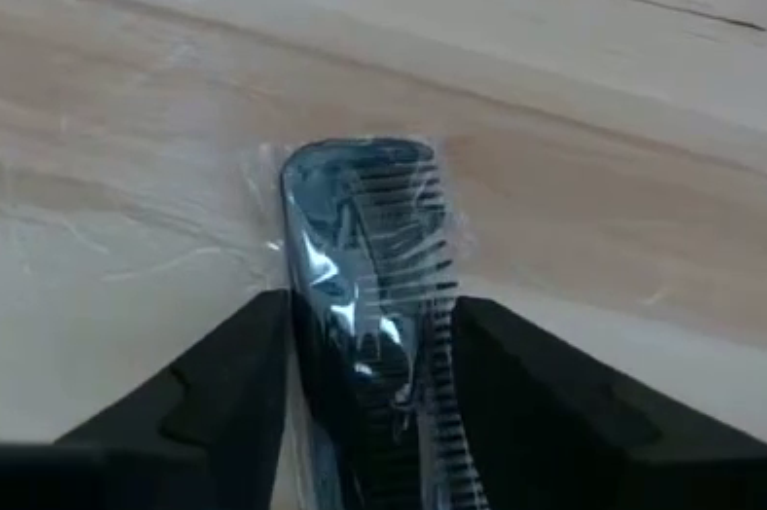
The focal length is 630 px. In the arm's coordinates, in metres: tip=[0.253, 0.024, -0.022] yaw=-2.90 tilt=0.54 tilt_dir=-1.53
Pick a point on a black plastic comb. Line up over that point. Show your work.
Black plastic comb: at (366, 292)
Spot straight below the gripper: (370, 314)
Gap right in the image ≈ -0.003 m
Gap up in the image ≈ 0.004 m
Image right, in the arm's axes = (cos(yaw), sin(yaw)) = (cos(-2.90), sin(-2.90)) = (-0.971, -0.239)
Image up, in the arm's axes = (-sin(yaw), cos(yaw)) = (0.239, -0.971)
Move = gap right × image right + gap up × image up = -0.003 × (-0.971, -0.239) + 0.004 × (0.239, -0.971) = (0.004, -0.003) m
New position = tip + move = (0.253, 0.024) + (0.004, -0.003) = (0.257, 0.021) m
Distance to move = √(0.004² + (-0.003)²) = 0.005 m
Lined up already (within 0.02 m)? 0.005 < 0.02, so yes
